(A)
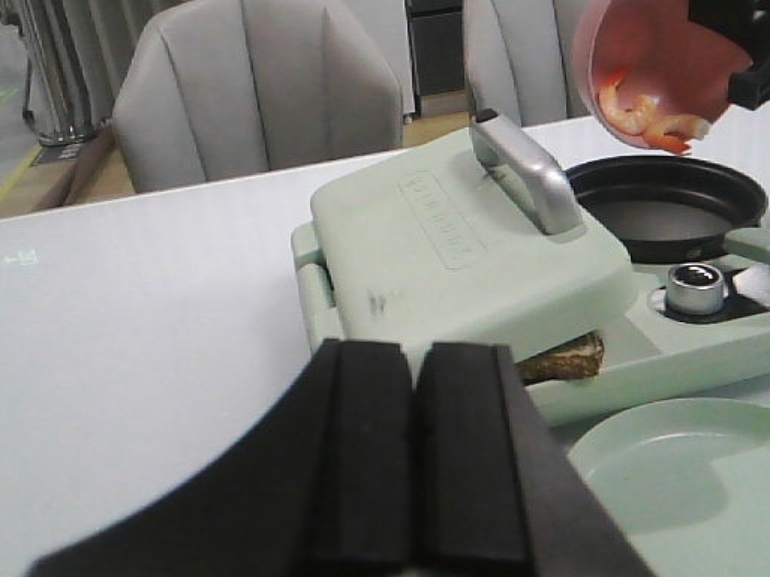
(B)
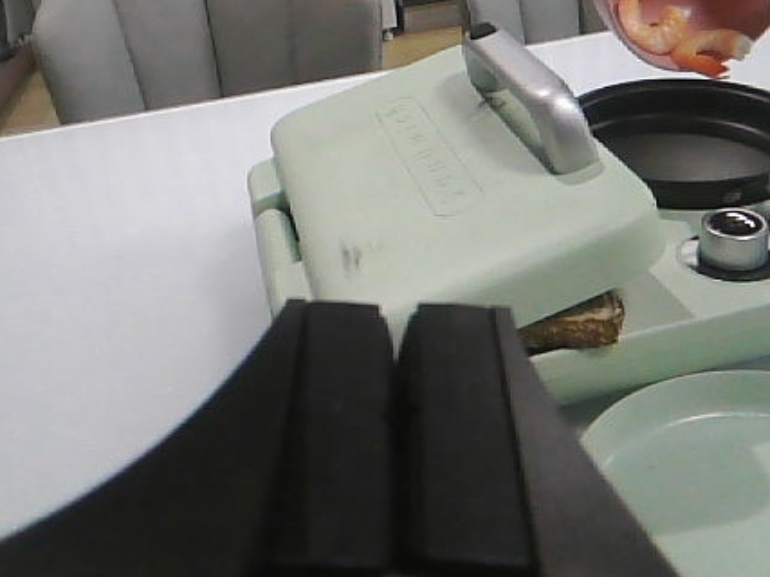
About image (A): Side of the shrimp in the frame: right.
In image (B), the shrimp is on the right.
